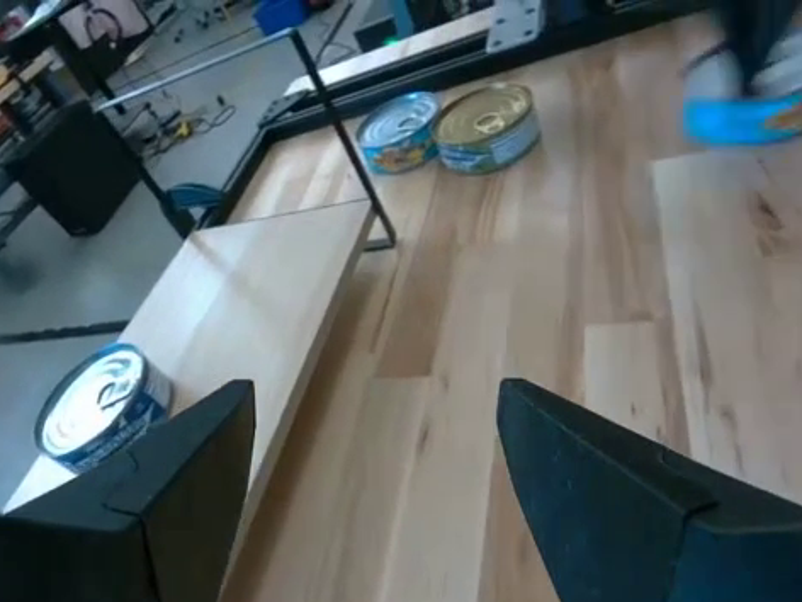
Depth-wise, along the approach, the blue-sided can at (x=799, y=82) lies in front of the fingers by 24.7 cm.
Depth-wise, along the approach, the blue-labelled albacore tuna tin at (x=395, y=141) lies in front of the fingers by 42.4 cm.
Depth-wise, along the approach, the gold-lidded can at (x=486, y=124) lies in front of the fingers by 37.7 cm.
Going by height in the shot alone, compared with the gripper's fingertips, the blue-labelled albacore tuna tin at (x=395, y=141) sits higher.
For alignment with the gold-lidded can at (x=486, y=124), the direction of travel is right.
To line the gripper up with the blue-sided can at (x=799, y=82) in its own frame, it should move 25.9 cm to the right and 7.2 cm up.
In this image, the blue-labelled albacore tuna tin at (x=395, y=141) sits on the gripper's right.
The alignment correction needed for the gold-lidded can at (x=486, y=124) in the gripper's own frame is 11.4 cm to the right and 4.5 cm up.
